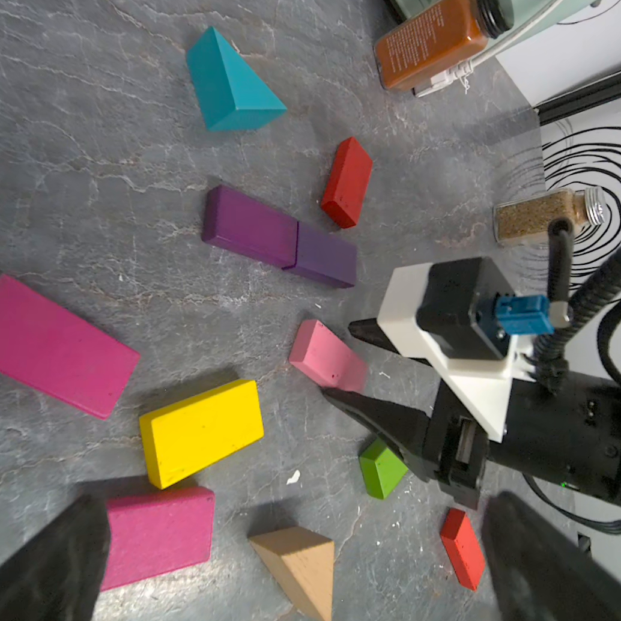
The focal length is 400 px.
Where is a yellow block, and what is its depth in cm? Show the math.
Location: (211, 424)
Opposite edges: (145, 455), (260, 411)
Size in pixels = sqrt((260 - 145)^2 + (455 - 411)^2) = 123 px
Actual size ≈ 6.1 cm
Depth = focal length * actual size / size in pixels = 400 * 6.1 / 123 = 19.8 cm
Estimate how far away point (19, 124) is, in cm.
16.8
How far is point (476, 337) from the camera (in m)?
0.152
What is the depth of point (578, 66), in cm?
71.1
